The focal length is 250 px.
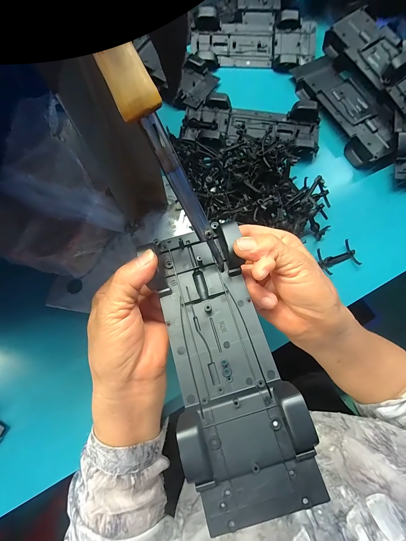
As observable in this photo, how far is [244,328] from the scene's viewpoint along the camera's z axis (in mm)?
183

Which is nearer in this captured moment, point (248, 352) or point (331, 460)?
point (248, 352)

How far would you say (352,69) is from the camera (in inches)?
14.67

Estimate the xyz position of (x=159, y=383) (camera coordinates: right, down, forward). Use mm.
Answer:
(-36, 94, 202)

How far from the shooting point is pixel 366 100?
359 millimetres

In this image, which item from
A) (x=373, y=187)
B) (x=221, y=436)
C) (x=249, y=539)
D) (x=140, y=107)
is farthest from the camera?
(x=373, y=187)

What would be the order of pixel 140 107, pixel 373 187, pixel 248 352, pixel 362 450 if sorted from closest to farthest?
pixel 140 107, pixel 248 352, pixel 362 450, pixel 373 187

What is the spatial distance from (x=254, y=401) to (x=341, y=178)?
34.6 centimetres

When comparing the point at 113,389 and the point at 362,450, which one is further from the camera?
the point at 362,450

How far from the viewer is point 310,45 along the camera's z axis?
39.7 centimetres

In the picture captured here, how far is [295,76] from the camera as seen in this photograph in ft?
1.264

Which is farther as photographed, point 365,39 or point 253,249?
point 365,39

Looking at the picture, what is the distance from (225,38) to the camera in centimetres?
40.3

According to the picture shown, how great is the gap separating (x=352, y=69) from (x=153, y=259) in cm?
43.4

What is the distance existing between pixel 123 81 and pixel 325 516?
32.9 cm

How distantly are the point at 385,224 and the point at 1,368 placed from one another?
1.832ft

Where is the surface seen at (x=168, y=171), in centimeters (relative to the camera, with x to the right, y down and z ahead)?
(-2.1, -6.0, 15.2)

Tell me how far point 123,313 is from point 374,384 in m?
0.272

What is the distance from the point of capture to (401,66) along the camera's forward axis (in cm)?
32.5

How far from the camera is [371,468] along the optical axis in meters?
0.209

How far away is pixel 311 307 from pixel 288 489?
0.116 m

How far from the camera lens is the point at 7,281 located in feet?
1.087

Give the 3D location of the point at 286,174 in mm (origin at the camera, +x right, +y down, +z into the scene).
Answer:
(101, -116, 303)
